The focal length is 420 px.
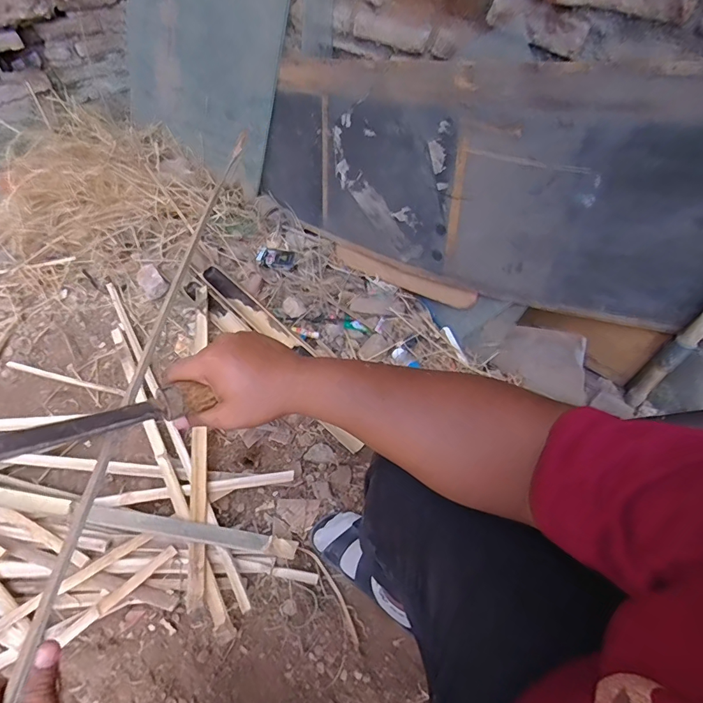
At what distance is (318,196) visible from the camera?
1.214 metres

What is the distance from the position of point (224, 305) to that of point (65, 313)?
0.439 metres

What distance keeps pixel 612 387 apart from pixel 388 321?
571mm

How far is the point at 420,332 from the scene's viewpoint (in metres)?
1.089

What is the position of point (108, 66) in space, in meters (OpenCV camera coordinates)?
(-0.921, -1.080, 1.561)

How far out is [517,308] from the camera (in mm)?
964

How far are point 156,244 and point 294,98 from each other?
57.8 centimetres

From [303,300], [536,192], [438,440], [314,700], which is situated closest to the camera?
[438,440]

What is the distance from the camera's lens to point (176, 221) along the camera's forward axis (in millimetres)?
1285

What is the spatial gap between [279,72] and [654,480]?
130.7 centimetres

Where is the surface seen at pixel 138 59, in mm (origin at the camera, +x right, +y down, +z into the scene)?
(-799, -1096, 1548)

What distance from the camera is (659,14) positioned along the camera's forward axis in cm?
73.3

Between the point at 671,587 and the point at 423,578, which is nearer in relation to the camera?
the point at 671,587

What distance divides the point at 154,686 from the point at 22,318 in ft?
3.060

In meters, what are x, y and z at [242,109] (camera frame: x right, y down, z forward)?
(-0.344, -0.756, 1.300)

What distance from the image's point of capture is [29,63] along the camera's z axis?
4.788 ft

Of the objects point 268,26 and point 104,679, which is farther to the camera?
point 268,26

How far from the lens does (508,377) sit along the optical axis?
105.7cm

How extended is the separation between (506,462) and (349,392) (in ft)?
0.458

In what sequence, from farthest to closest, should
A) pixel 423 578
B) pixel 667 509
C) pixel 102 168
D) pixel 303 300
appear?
pixel 102 168 > pixel 303 300 > pixel 423 578 > pixel 667 509

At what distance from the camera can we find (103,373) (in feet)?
3.377

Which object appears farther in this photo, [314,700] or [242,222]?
[242,222]

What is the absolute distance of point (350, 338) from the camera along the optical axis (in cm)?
108.3
